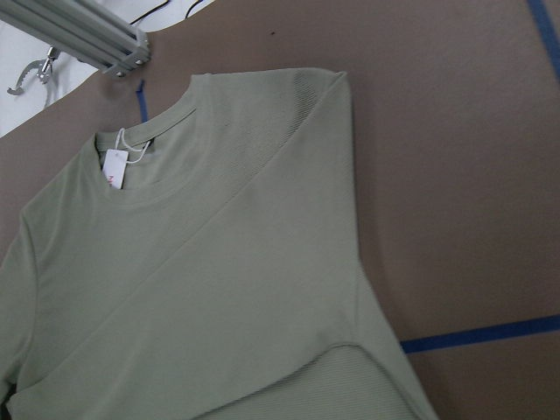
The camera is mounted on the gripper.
As far as I can tell, pixel 58,258 is 53.2 cm from the camera.
The real-world distance between pixel 493,283 and pixel 58,258 is approximately 50.8 cm.
Of pixel 468,219 and pixel 103,62, the one with the larger depth is pixel 103,62.
Pixel 507,404 sits 28.4 cm from the camera.
distance from pixel 525,90 to pixel 423,175 is roughly 9.6 cm
Pixel 493,283 lies at roughly 29.8 cm from the camera.
The distance from the camera to pixel 525,90 comes out to 30.5 cm.
The Euclidean distance from pixel 103,62 to pixel 468,219 measures 43.8 cm.
